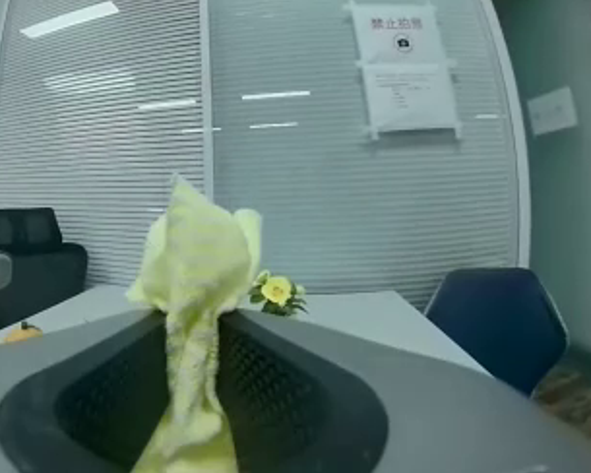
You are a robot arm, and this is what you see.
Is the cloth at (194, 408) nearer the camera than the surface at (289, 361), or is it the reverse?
Looks like the surface at (289, 361).
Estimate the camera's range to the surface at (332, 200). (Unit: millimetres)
About 994 mm from the camera.
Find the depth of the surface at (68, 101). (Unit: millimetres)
841 mm or so.
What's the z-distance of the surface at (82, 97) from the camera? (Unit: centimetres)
Estimated at 84.6 cm.
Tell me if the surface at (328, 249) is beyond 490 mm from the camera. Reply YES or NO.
YES
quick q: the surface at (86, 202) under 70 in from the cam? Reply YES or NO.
YES
